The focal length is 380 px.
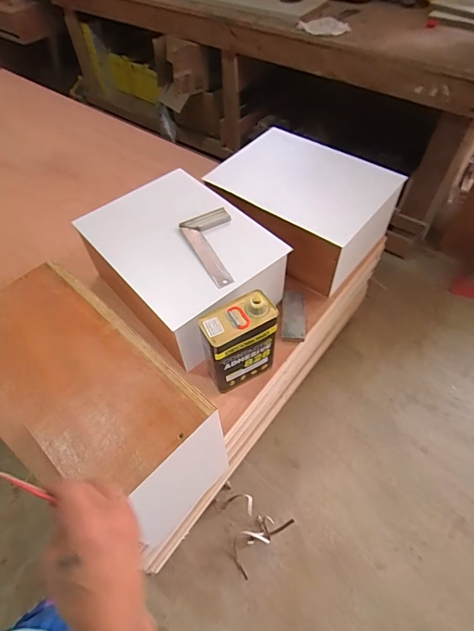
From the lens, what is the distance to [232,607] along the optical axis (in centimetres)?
104.8

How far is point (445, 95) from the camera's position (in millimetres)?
1217

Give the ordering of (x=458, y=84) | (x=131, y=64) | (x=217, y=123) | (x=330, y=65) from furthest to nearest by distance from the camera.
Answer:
(x=131, y=64), (x=217, y=123), (x=330, y=65), (x=458, y=84)

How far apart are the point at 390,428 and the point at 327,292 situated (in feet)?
1.918

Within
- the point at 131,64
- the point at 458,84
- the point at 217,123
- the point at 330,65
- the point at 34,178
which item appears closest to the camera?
the point at 458,84

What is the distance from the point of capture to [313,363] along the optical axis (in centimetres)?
137.7

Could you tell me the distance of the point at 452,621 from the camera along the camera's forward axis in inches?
40.75

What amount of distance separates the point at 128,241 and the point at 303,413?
855mm

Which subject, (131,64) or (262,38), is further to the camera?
(131,64)

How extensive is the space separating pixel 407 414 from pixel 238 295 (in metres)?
0.891

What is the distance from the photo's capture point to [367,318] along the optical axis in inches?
61.02

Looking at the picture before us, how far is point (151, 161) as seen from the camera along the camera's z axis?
1563 mm

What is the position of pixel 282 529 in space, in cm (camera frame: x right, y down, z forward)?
(14.1, 66.1, 116.1)

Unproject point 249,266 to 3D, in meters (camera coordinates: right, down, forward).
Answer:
(0.032, -0.122, 0.935)

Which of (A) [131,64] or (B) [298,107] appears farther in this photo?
(A) [131,64]

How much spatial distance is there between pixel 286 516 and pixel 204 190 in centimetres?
103.0

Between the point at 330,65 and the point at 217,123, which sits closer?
the point at 330,65

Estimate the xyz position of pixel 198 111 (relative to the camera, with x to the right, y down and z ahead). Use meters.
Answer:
(-0.204, -1.071, 1.967)

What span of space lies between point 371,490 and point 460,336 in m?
0.758

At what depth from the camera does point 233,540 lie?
3.735ft

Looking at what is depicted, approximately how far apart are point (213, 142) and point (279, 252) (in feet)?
4.548

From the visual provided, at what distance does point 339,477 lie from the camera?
4.112ft

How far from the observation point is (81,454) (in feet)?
1.824
